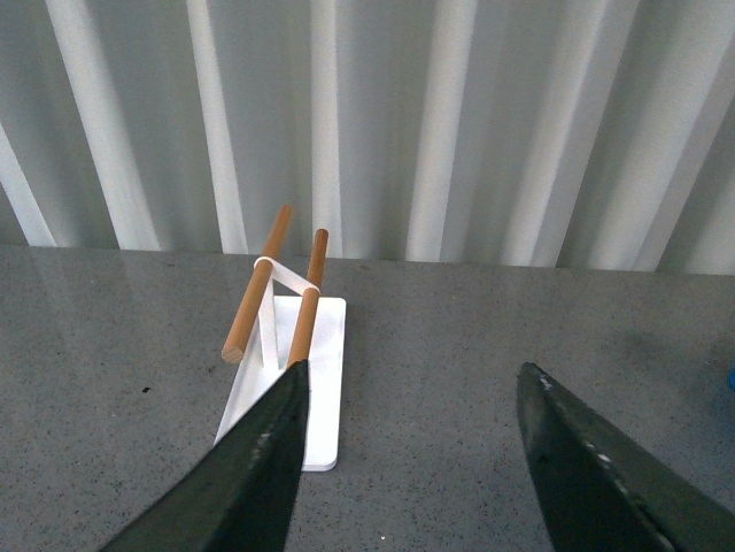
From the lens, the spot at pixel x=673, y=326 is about 0.60 m away.
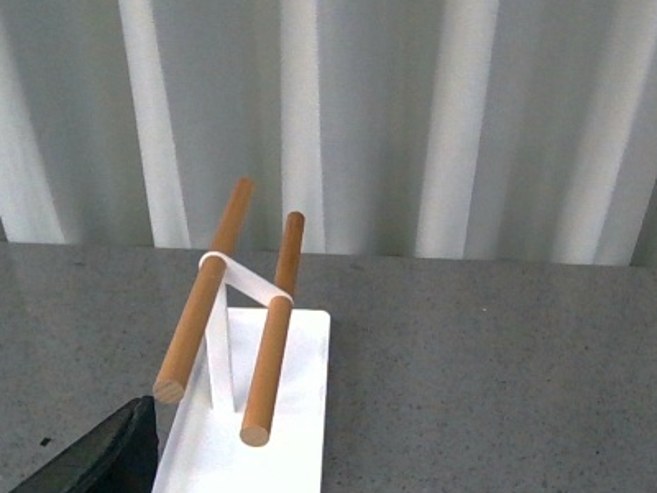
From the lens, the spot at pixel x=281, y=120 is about 0.66 m away.
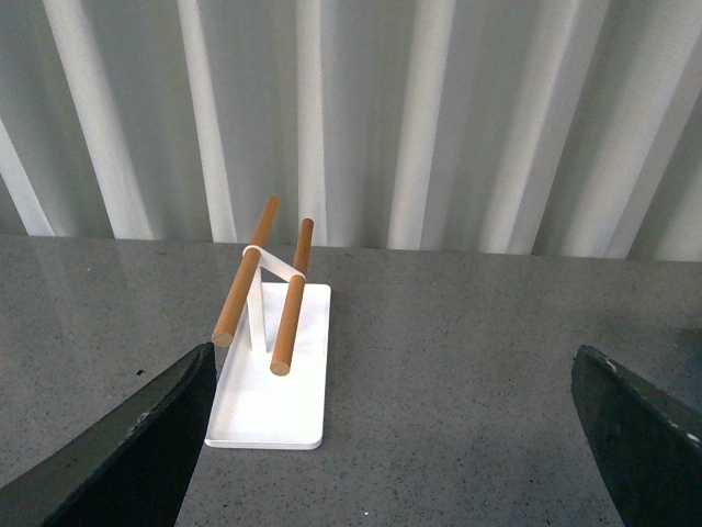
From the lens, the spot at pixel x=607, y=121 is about 0.63 m away.
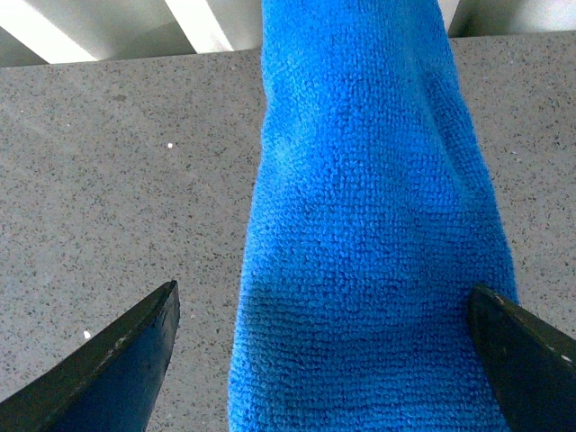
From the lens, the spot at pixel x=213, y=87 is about 0.32 m away.
